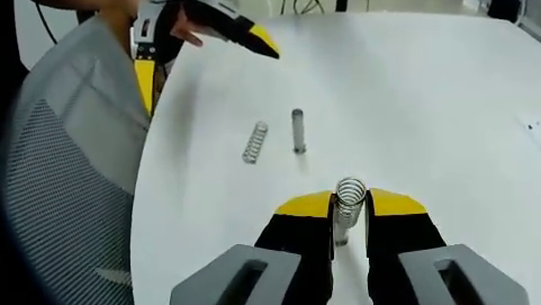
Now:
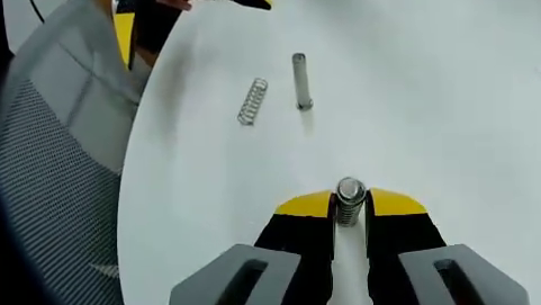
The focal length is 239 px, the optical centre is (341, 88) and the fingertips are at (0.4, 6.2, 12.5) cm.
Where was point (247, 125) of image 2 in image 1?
[250, 163]
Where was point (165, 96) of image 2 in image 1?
[176, 124]
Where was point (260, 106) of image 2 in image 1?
[261, 146]
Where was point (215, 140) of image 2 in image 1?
[222, 172]
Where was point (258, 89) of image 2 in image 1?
[260, 132]
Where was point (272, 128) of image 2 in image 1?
[272, 167]
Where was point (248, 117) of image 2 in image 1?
[251, 156]
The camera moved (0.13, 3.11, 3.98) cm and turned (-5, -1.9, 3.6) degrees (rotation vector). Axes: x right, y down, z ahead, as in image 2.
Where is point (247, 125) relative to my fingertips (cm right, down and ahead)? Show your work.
Same point in image 1: (250, 163)
Lens distortion: too large to triangulate
Estimated depth: about 21.0 cm
Right of the camera: about -8.8 cm
Down from the camera: about 3.4 cm
From the fingertips = (right, down, depth) - fingertips = (-8.8, 3.4, 21.0) - (0.4, 6.2, 12.5) = (-9.2, -2.8, 8.5) cm
Between the fingers? no
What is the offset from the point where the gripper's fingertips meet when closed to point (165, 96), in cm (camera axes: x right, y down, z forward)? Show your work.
Same point in image 1: (176, 124)
Lens distortion: too large to triangulate
Estimated depth: about 23.3 cm
Right of the camera: about -21.4 cm
Down from the camera: about 1.0 cm
From the fingertips = (right, down, depth) - fingertips = (-21.4, 1.0, 23.3) - (0.4, 6.2, 12.5) = (-21.8, -5.2, 10.8) cm
Between the fingers? no
